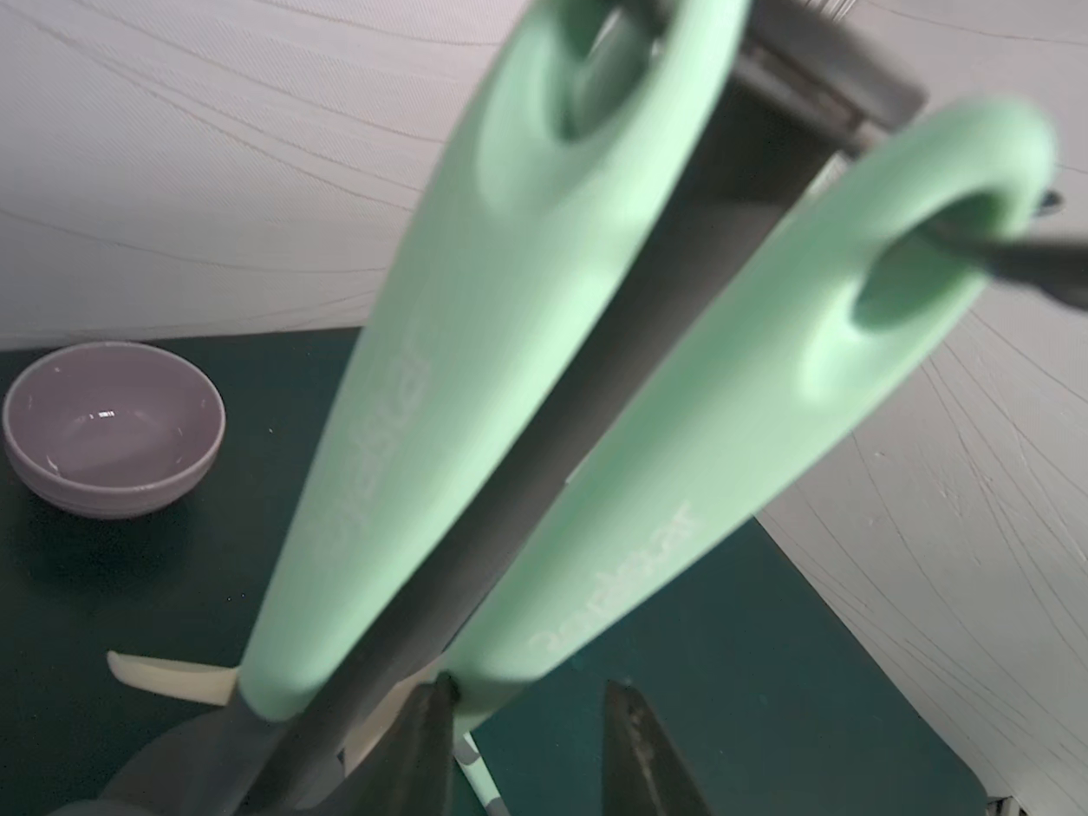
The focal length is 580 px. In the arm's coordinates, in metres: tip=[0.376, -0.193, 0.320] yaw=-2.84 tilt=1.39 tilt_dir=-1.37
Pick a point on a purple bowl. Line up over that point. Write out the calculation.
Purple bowl: at (110, 410)
Going straight down, the gripper lands at: (531, 720)
Error right in the picture ≈ -0.177 m
Error up in the picture ≈ 0.256 m
Picture right, in the arm's axes = (cos(yaw), sin(yaw)) = (cos(-2.84), sin(-2.84)) = (-0.955, -0.297)
Picture up, in the arm's axes = (-sin(yaw), cos(yaw)) = (0.297, -0.955)
Move = error right × picture right + error up × picture up = -0.177 × (-0.955, -0.297) + 0.256 × (0.297, -0.955) = (0.245, -0.192) m
New position = tip + move = (0.376, -0.193) + (0.245, -0.192) = (0.621, -0.385) m
Length of the move = √(0.245² + (-0.192)²) = 0.311 m
Lined up before the move (within 0.02 m)? 0.311 ≥ 0.02, so no
